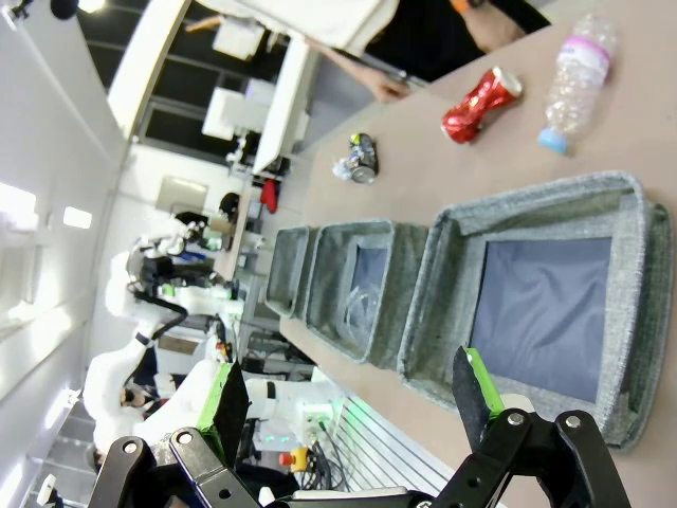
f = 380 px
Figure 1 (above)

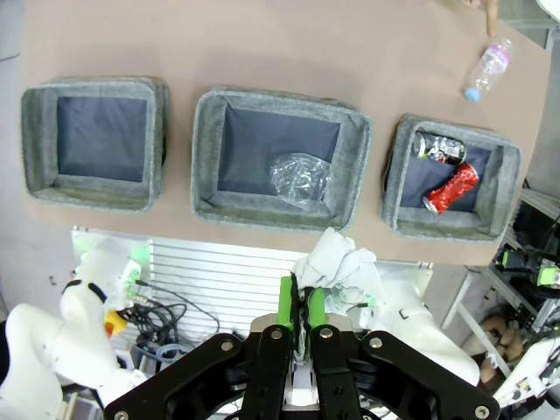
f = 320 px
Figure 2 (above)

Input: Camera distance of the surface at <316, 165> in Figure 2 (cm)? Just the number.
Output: 57
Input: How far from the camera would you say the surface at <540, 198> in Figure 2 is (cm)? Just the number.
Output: 145
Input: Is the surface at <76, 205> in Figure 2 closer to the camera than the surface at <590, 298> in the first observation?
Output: No.
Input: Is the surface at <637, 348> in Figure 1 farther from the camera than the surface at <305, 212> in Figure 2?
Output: No.
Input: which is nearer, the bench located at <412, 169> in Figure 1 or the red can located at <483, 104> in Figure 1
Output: red can
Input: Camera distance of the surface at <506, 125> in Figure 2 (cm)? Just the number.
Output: 58
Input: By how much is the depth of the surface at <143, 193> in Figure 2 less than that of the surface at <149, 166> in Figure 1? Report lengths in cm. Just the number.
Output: 485
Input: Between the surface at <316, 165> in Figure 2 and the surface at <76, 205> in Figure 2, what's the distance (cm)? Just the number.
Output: 45
